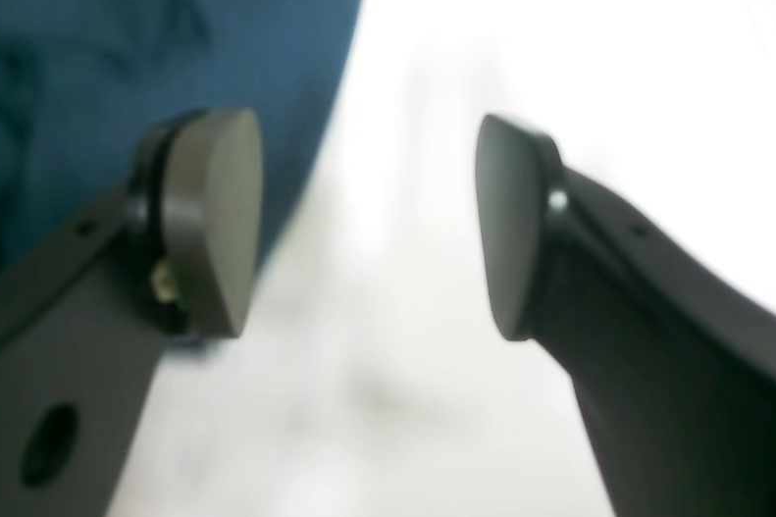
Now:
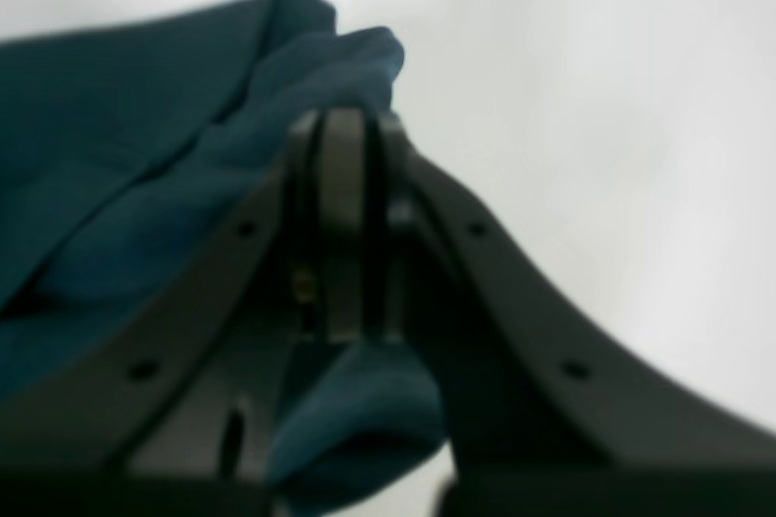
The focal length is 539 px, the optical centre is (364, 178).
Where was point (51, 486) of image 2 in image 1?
on the gripper
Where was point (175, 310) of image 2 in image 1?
on the gripper
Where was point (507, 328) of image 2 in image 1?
on the gripper
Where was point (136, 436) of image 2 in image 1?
on the gripper
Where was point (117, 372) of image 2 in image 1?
on the gripper
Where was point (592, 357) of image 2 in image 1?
on the gripper
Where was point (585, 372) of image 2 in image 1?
on the gripper
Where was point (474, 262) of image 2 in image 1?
on the gripper
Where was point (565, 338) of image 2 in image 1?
on the gripper
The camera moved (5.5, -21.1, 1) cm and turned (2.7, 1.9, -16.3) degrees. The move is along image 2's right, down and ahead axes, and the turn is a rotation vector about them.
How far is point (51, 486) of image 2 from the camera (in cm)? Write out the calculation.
Match in image 1: it moves with the camera, so can't triangulate
Estimated depth ≈ 3.9 cm
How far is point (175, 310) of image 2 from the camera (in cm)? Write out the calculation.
Match in image 1: it moves with the camera, so can't triangulate
Estimated depth ≈ 6.8 cm
